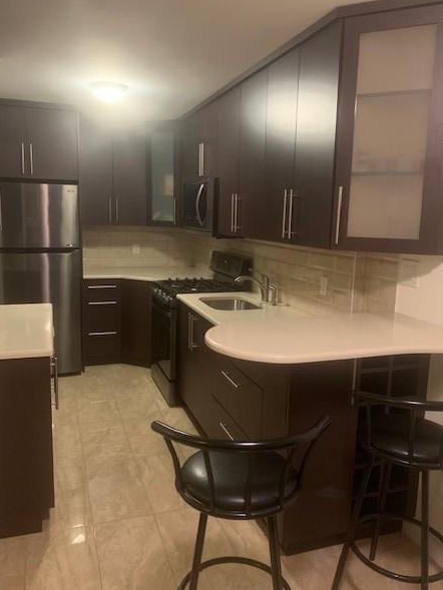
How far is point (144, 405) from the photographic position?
3.66 m

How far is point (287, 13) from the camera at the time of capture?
80.6 inches

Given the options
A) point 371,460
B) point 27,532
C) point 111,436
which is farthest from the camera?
point 111,436

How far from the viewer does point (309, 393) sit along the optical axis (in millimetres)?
1946

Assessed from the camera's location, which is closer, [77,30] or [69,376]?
[77,30]

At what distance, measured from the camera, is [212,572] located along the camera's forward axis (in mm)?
1981

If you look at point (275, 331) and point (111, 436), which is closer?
point (275, 331)

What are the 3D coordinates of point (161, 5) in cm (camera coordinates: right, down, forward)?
(-25, -121, 199)

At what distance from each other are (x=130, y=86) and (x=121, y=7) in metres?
1.23

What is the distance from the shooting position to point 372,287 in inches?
96.3

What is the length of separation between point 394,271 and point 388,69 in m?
0.89

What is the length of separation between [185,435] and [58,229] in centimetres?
314

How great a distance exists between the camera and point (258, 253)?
355 centimetres

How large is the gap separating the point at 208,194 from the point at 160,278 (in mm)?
1057

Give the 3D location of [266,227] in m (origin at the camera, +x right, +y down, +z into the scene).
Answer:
(0.25, -0.38, 2.70)

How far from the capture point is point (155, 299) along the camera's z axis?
394 centimetres

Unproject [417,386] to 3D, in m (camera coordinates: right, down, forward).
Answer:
(0.88, 0.41, 2.12)

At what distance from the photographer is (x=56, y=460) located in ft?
9.29

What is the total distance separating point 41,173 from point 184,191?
3.90 ft

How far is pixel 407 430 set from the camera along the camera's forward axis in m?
1.80

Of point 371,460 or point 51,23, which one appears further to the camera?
point 51,23

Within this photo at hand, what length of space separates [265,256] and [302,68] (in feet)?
4.63

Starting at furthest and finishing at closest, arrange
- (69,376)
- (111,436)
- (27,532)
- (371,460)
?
(69,376) → (111,436) → (27,532) → (371,460)
